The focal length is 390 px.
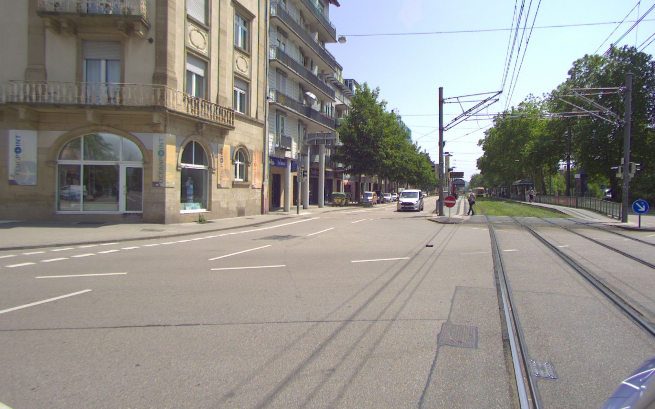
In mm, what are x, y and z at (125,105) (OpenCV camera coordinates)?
(-8122, -3832, 15389)

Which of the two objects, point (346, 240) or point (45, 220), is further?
point (45, 220)

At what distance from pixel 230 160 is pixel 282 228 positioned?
609 cm

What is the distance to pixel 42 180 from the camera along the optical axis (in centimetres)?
1608

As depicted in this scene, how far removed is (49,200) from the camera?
16143 millimetres

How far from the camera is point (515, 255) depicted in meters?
9.32

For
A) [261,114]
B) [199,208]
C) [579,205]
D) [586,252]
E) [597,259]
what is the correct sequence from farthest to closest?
1. [579,205]
2. [261,114]
3. [199,208]
4. [586,252]
5. [597,259]

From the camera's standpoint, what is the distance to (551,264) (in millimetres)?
8178

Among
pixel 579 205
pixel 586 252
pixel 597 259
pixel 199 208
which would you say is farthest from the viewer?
pixel 579 205

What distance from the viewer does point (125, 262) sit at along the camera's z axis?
847 centimetres

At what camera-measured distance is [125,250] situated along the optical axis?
10.3 m

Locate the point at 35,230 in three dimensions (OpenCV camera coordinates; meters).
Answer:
(-10.42, 0.89, 13.78)

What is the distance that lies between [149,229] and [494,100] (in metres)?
20.7

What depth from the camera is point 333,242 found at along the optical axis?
12.1 metres

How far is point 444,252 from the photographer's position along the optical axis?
9.73 meters

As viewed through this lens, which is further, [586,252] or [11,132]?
[11,132]

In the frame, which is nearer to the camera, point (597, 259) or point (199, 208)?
point (597, 259)

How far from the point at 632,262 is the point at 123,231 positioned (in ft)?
49.4

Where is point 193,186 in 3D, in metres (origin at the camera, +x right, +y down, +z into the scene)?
(-7.98, -1.01, 23.01)

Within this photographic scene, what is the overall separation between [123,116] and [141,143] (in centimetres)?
135

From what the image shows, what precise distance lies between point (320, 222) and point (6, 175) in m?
13.8

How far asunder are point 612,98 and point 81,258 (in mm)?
61963

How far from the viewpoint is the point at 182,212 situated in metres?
17.6
